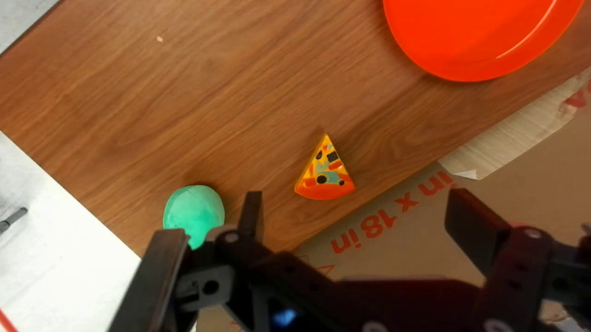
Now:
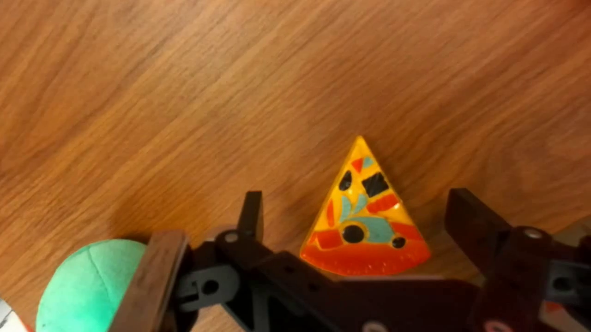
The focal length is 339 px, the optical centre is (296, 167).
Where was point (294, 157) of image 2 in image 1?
[293, 142]
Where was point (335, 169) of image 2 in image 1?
[313, 149]
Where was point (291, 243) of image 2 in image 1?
[288, 185]
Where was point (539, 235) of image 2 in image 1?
on the gripper
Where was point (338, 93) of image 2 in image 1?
[316, 113]
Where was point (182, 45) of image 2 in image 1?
[238, 85]
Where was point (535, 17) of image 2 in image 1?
[401, 85]
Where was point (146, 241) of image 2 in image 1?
[206, 186]
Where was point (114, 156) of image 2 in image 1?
[192, 139]
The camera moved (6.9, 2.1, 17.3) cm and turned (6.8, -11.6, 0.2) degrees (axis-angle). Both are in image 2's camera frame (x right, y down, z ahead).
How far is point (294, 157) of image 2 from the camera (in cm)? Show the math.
Match in image 1: (293, 142)
Lens distortion: small
Without the rotation = (293, 142) rotated by (-6.8, 11.6, -0.2) degrees = (362, 182)
Shift in x = 362 - 294 = 68 px
Pixels from centre = 362 - 296 = 66 px
Depth = (focal length * move right - pixels from centre * move ahead) / shift = (339 * 6.9 - 66 * 17.3) / 68 = (2339.1 - 1141.8) / 68 = 1197.3 / 68 = 17.6 cm
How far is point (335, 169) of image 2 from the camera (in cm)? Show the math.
Match in image 1: (313, 149)
Lens distortion: small
Without the rotation = (313, 149) rotated by (-6.8, 11.6, -0.2) degrees = (384, 189)
Shift in x = 384 - 335 = 49 px
Pixels from centre = 384 - 296 = 88 px
Depth = (focal length * move right - pixels from centre * move ahead) / shift = (339 * 6.9 - 88 * 17.3) / 49 = (2339.1 - 1522.4) / 49 = 816.7 / 49 = 16.7 cm
